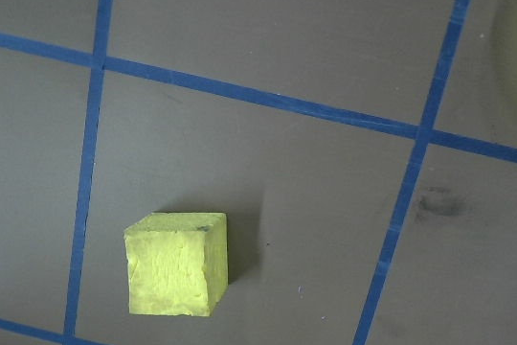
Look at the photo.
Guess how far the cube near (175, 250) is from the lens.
11.0 inches
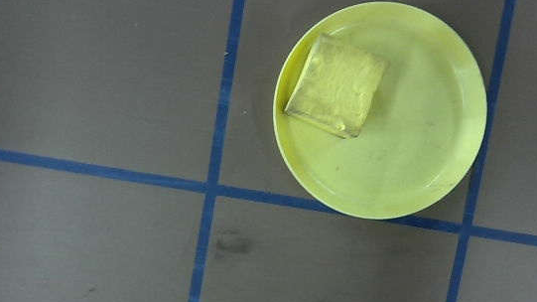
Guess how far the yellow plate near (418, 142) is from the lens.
16.1 inches
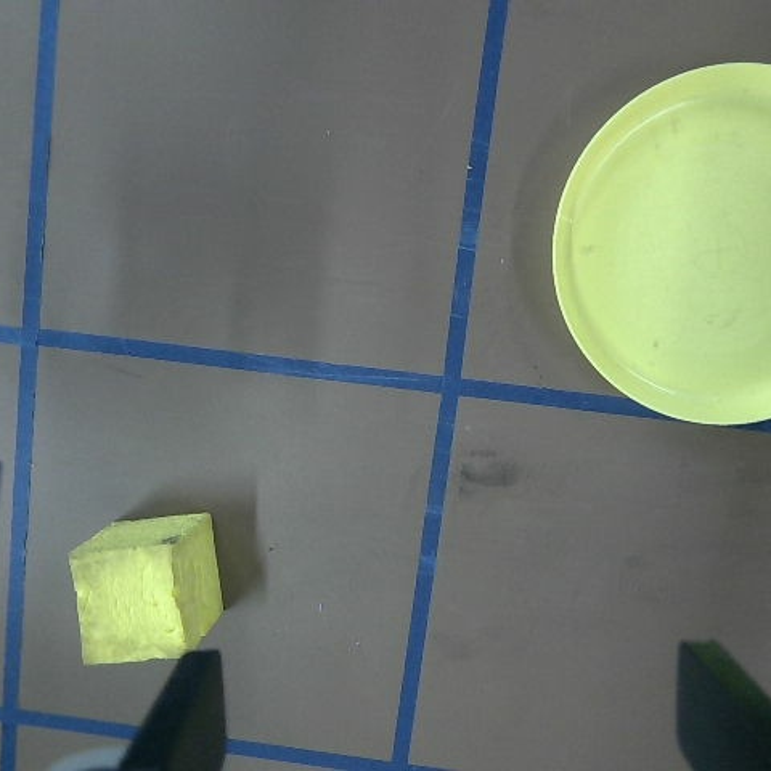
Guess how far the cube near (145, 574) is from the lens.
15.0 inches
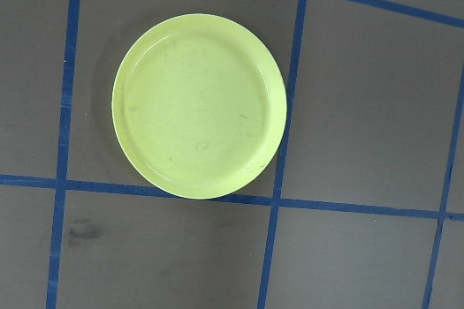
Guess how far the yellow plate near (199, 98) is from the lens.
16.9 inches
